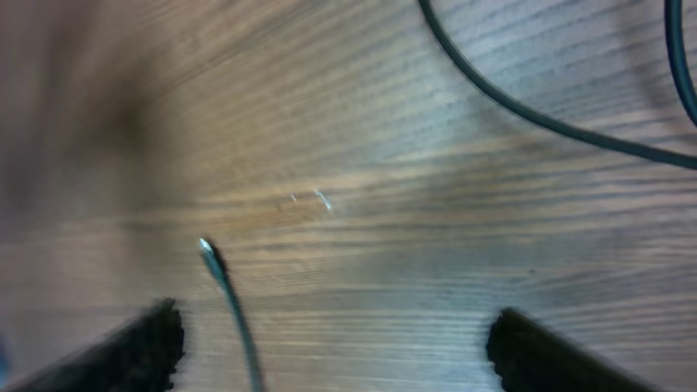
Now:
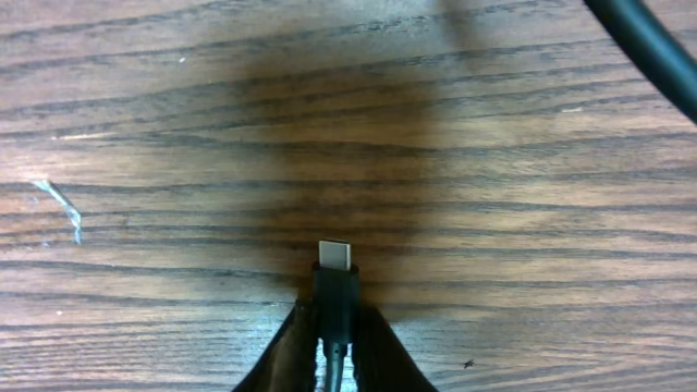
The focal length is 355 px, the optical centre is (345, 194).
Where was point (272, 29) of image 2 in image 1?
[406, 115]
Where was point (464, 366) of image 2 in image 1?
[530, 273]
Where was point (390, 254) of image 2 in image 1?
[474, 209]
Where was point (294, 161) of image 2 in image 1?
[421, 168]
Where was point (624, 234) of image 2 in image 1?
[611, 184]
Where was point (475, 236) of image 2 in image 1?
[518, 195]
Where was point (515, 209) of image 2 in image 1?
[538, 177]
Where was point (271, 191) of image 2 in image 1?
[412, 183]
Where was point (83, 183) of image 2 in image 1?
[332, 190]
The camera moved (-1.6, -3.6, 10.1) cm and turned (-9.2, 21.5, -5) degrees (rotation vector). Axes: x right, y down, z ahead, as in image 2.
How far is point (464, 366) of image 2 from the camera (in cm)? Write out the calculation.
In image 1: (530, 273)
Lens distortion: small
With the camera's turn undone = (530, 273) rotated by (9.2, -21.5, 5) degrees = (376, 217)
Shift in y = 217 - 366 = -149 px
Pixels from centre = 217 - 194 = 23 px
Depth = (focal length * move down - pixels from centre * move ahead) / shift = (355 * (-3.6) - 23 * 10.1) / (-149) = (-1278 - 232.3) / (-149) = -1510.3 / (-149) = 10.1 cm
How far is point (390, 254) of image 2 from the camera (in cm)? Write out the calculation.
In image 1: (474, 209)
Lens distortion: small
With the camera's turn undone = (474, 209) rotated by (9.2, -21.5, 5) degrees = (336, 157)
Shift in y = 157 - 254 = -97 px
Pixels from centre = 157 - 194 = -37 px
Depth = (focal length * move down - pixels from centre * move ahead) / shift = (355 * (-3.6) - (-37) * 10.1) / (-97) = (-1278 - (-373.7)) / (-97) = -904.3 / (-97) = 9.3 cm
